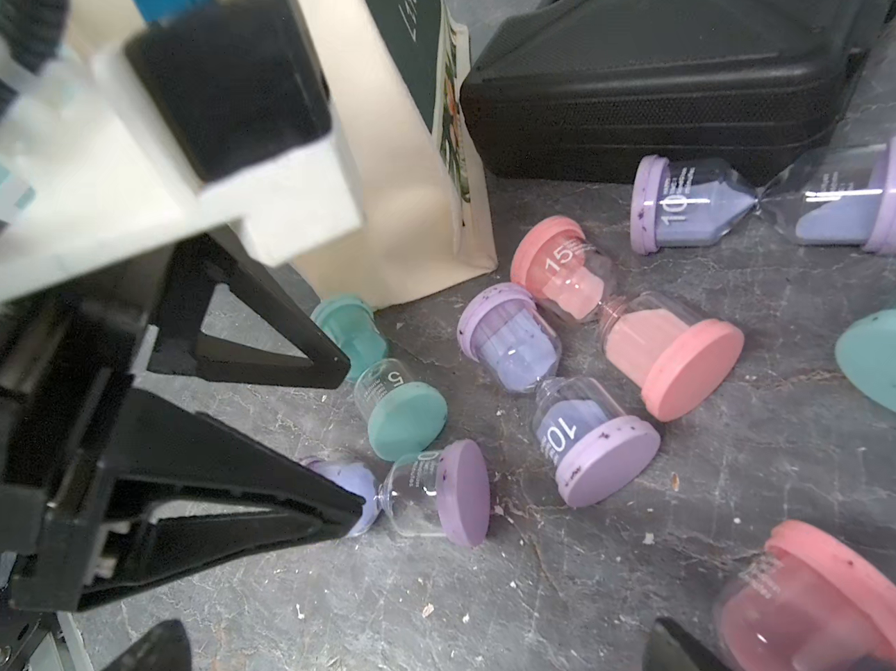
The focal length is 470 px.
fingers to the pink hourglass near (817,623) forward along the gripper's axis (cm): 3.1
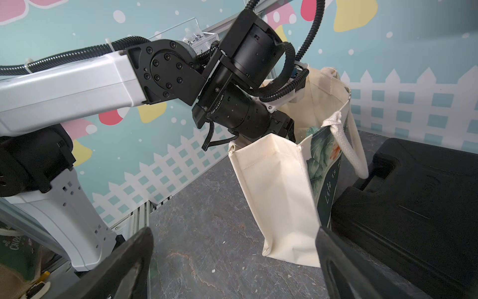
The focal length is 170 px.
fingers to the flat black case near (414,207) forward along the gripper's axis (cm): 13.2
